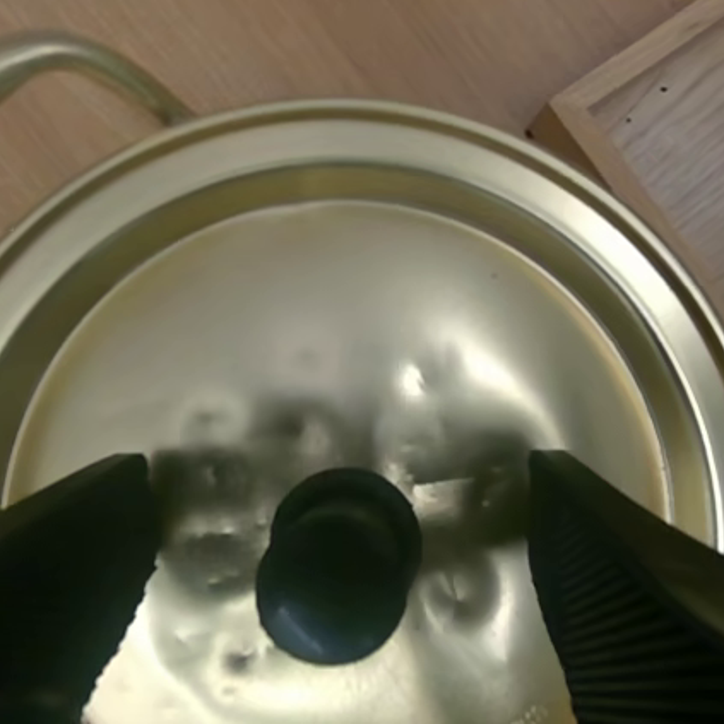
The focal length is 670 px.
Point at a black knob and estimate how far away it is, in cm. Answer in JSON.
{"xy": [341, 560], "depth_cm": 10.1}
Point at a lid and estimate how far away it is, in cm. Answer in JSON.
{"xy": [288, 291], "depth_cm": 13.5}
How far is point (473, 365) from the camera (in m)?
0.13
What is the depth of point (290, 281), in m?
0.14
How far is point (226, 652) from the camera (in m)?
0.12
